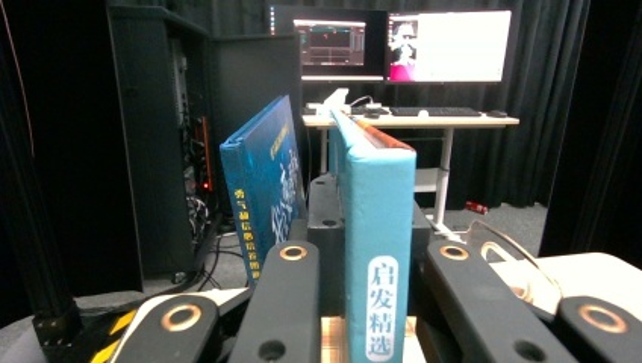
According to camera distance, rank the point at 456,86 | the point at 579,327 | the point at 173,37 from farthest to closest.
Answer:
1. the point at 456,86
2. the point at 173,37
3. the point at 579,327

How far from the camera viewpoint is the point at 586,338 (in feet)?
0.166

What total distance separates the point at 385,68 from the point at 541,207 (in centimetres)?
164.3

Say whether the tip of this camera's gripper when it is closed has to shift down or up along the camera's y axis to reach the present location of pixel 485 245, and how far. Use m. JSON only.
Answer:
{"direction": "down", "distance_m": 0.066}

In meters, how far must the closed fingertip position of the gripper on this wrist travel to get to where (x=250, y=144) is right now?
0.051

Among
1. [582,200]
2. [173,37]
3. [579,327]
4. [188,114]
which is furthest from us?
[188,114]

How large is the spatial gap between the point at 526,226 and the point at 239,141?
8.056ft

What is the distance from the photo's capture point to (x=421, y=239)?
7.8 cm

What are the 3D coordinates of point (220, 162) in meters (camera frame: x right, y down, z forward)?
(-0.596, -0.118, 1.922)

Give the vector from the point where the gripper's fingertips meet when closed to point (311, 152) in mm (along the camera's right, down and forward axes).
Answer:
(-72, -184, 1768)

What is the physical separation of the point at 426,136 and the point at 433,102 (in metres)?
0.232

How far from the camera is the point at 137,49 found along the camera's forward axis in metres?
1.192

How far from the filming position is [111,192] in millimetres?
1149

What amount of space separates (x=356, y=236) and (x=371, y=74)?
1819 millimetres

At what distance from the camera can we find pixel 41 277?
42.78 inches

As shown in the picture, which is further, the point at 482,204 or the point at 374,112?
the point at 482,204

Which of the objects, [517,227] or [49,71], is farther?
[517,227]

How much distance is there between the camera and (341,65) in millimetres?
1726

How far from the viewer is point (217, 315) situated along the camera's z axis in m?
0.057

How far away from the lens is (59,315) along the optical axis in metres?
1.139

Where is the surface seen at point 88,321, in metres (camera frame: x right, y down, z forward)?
(-0.896, 0.532, 1.250)

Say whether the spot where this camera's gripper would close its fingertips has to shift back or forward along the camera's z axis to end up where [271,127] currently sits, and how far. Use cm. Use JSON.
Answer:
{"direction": "forward", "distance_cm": 9.2}

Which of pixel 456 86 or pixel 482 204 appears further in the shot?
pixel 482 204

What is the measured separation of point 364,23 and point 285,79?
1.722 feet

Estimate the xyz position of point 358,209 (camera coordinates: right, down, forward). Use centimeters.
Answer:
(0.7, 0.5, 6.4)

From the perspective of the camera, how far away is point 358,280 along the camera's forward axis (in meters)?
0.067

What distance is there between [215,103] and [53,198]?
91.9 centimetres
